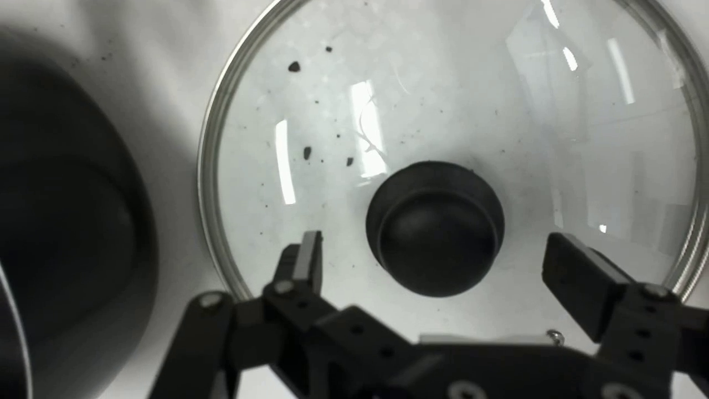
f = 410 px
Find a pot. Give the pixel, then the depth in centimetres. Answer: <72, 221>, 16.9 cm
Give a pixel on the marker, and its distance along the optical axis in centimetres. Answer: I can't tell, because I don't see any marker.
